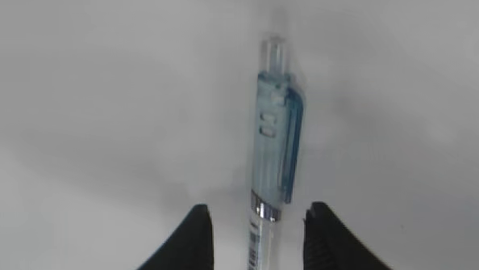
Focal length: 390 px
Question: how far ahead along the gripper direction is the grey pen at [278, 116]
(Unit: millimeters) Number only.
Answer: 19

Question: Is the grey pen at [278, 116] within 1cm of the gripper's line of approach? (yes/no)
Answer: No.

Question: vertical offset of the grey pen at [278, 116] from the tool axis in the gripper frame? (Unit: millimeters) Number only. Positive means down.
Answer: -24

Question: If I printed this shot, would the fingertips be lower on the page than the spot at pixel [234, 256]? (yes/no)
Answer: No.

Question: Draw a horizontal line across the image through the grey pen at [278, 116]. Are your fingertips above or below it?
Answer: Below.

